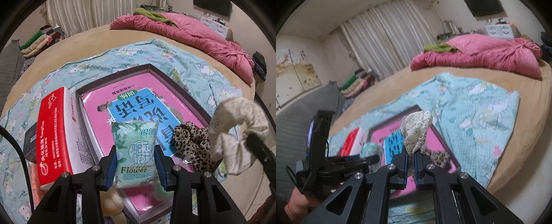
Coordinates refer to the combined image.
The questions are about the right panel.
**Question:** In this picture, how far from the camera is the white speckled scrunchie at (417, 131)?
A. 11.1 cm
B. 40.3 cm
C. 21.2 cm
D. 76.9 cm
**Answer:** A.

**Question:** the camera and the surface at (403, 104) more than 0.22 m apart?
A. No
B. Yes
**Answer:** B.

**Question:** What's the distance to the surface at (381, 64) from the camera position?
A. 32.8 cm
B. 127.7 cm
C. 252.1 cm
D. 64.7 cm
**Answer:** C.

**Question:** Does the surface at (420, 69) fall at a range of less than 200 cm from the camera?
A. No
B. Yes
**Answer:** B.

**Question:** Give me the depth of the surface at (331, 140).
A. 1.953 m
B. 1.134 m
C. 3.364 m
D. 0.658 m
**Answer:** D.

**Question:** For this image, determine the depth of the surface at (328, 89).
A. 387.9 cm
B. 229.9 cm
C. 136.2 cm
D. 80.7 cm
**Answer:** C.

